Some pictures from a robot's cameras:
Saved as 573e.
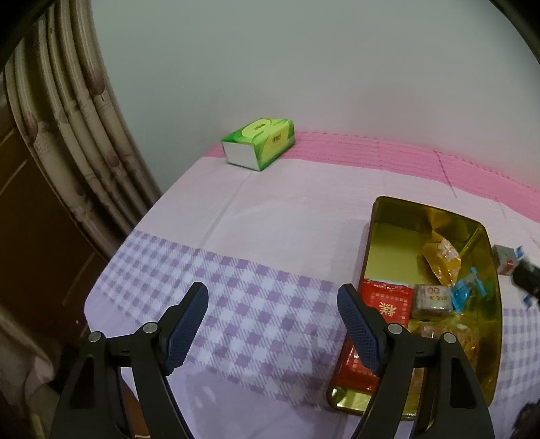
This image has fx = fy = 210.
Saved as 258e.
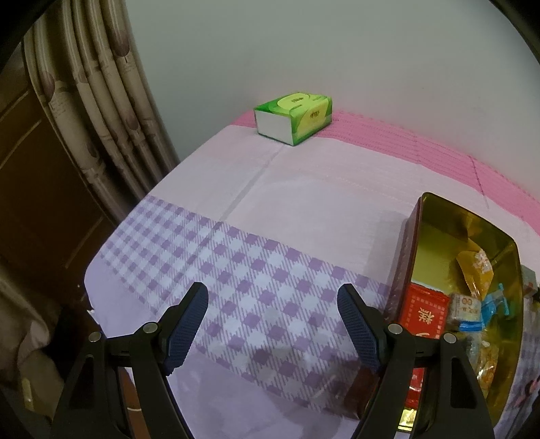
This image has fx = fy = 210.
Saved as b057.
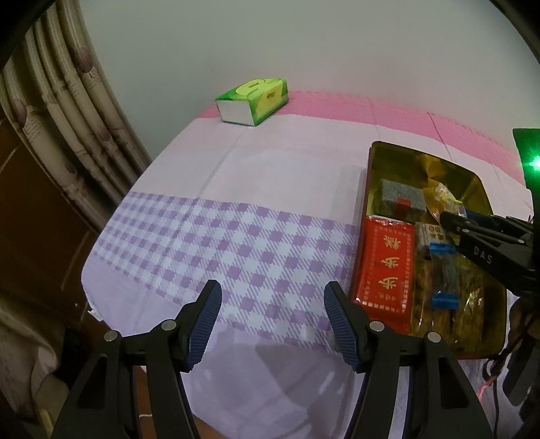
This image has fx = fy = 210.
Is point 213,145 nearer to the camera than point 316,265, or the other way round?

Point 316,265

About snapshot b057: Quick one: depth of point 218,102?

15.1 inches

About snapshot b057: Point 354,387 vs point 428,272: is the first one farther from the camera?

Nope

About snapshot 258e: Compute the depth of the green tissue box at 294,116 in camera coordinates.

12.6 inches

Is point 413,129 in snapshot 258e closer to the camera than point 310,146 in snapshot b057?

Nope

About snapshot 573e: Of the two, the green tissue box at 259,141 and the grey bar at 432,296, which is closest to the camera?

The grey bar

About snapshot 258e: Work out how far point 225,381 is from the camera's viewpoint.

5.6 inches

